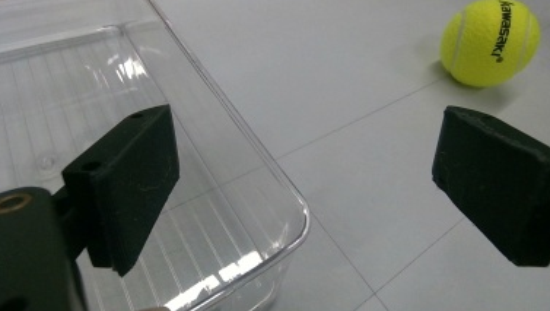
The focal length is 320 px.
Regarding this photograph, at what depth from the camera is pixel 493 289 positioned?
15.6 centimetres

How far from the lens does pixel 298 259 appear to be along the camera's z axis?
0.516 feet

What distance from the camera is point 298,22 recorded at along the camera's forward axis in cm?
29.5

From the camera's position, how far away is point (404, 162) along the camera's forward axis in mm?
202

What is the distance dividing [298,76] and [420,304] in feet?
0.563

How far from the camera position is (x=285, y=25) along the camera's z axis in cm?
28.9

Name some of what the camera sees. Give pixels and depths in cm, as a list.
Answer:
- ball (492, 41): 21.8 cm

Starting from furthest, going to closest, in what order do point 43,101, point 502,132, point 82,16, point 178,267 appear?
point 82,16
point 43,101
point 178,267
point 502,132

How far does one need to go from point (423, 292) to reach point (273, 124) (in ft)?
0.421

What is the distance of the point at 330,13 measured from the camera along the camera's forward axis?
311mm

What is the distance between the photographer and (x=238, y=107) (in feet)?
0.716

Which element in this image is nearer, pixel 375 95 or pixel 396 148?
pixel 396 148

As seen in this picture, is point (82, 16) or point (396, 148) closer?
point (396, 148)

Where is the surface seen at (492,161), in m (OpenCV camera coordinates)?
(0.053, 0.001, 0.075)

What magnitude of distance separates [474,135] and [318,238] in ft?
0.334

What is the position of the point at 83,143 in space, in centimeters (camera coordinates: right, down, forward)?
(-11.0, -0.7, 18.6)

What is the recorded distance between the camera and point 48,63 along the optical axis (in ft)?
0.749

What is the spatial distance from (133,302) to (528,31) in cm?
29.4
